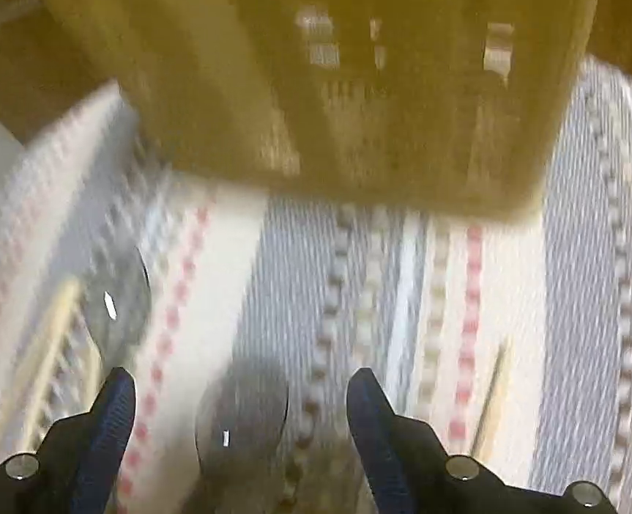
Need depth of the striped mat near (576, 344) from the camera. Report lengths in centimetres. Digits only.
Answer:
15.8
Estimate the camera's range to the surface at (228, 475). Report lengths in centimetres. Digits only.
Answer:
16.1
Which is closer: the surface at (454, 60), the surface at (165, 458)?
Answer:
surface at (454, 60)
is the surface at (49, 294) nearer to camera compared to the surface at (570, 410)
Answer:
no
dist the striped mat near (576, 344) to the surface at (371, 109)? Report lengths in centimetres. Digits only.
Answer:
12.0
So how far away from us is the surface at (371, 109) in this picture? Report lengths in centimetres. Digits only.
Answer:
13.9
